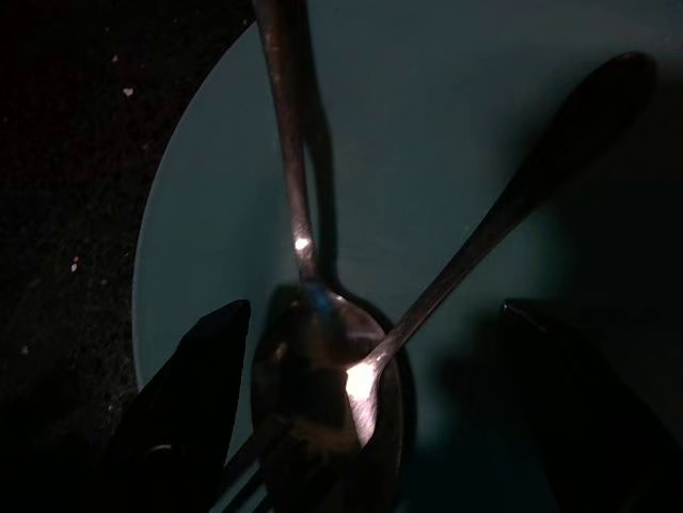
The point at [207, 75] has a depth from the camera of 14.4cm.
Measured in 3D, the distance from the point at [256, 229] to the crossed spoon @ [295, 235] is 1.3cm.
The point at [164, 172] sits 12.9cm from the camera.
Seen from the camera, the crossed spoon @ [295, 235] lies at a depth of 12.1cm.
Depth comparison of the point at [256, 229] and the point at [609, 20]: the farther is the point at [256, 229].
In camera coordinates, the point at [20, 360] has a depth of 15.4cm.
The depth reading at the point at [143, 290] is 12.8cm.
